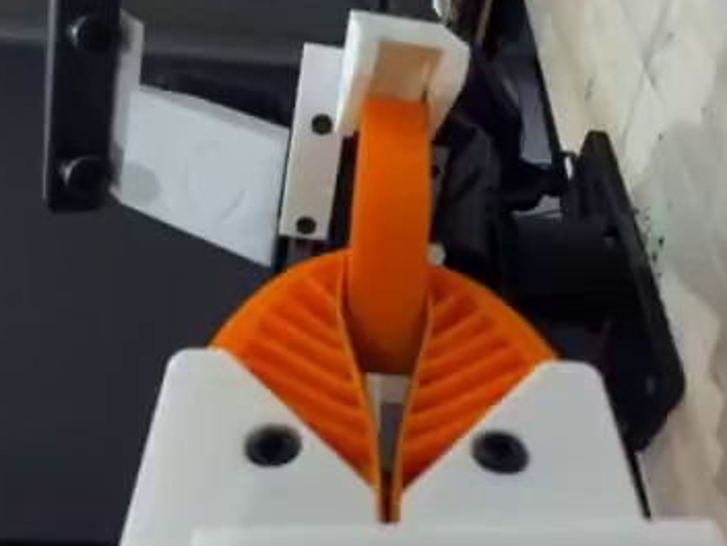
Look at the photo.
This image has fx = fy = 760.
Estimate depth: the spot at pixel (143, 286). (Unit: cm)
263.2

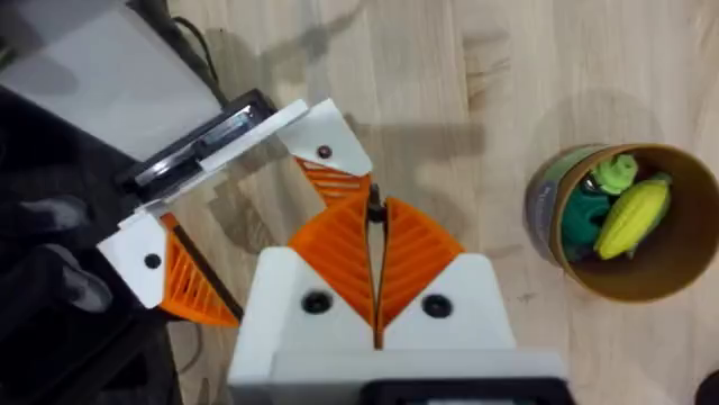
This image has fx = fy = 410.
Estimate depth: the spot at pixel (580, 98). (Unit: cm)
42.1

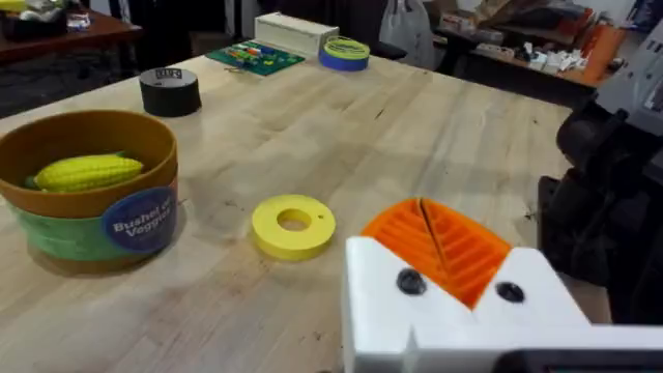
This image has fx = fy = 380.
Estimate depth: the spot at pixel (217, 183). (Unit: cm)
46.2

